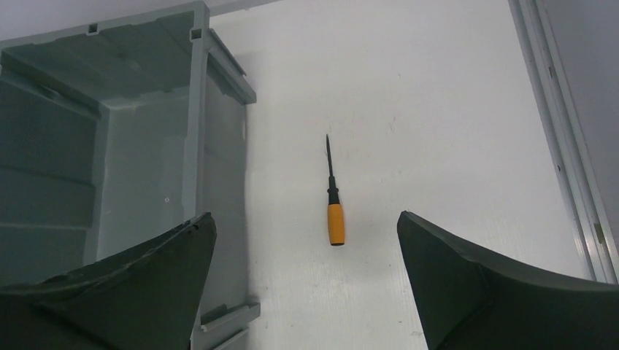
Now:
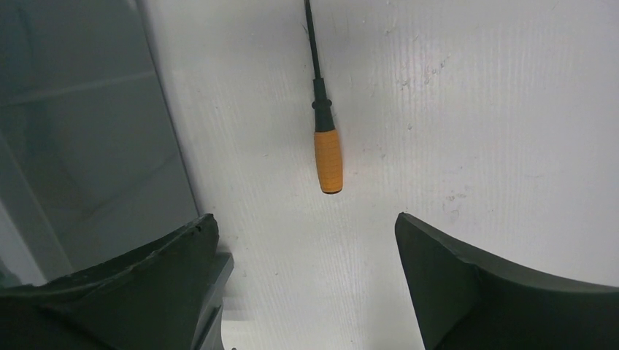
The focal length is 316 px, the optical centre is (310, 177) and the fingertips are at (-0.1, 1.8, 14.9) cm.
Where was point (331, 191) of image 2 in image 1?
[337, 242]
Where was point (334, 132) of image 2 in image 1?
[340, 206]
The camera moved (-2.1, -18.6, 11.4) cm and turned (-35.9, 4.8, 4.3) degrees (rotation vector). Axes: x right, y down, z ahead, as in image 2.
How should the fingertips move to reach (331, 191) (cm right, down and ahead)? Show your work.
Match in image 1: (337, 242)
Lens distortion: small
With the camera's turn undone = (337, 242) rotated by (35.9, -4.8, -4.3) degrees = (308, 33)
Shift in y = 33 − 191 = -158 px
Pixels from centre = 33 − 177 = -144 px
Depth = (focal length × move down − pixels from centre × move ahead) ÷ shift = (316 × (-18.6) − (-144) × 11.4) ÷ (-158) = (-5877.6 − (-1641.6)) ÷ (-158) = -4236 ÷ (-158) = 26.8 cm
Right of the camera = (x − centre x) × depth ÷ focal length = (331 − 310) × 26.8 ÷ 316 = 1.8 cm
Down from the camera = (y − centre y) × depth ÷ focal length = (191 − 177) × 26.8 ÷ 316 = 1.2 cm
From the fingertips = (right, down, depth) − fingertips = (1.8, 1.2, 26.8) − (-0.1, 1.8, 14.9) = (1.9, -0.6, 11.9) cm
Would closing now pinch that exact spot? no
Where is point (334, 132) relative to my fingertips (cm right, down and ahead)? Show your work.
Match in image 1: (340, 206)
Lens distortion: small
With the camera's turn undone = (340, 206) rotated by (35.9, -4.8, -4.3) degrees = (309, -12)
Shift in y = -12 − 132 = -144 px
Pixels from centre = -12 − 177 = -189 px
Depth = (focal length × move down − pixels from centre × move ahead) ÷ shift = (316 × (-18.6) − (-189) × 11.4) ÷ (-144) = (-5877.6 − (-2154.6)) ÷ (-144) = -3723 ÷ (-144) = 25.9 cm
Right of the camera = (x − centre x) × depth ÷ focal length = (334 − 310) × 25.9 ÷ 316 = 2.0 cm
Down from the camera = (y − centre y) × depth ÷ focal length = (132 − 177) × 25.9 ÷ 316 = -3.7 cm
From the fingertips = (right, down, depth) − fingertips = (2.0, -3.7, 25.9) − (-0.1, 1.8, 14.9) = (2.1, -5.5, 11.0) cm
Would closing now pinch that exact spot? no
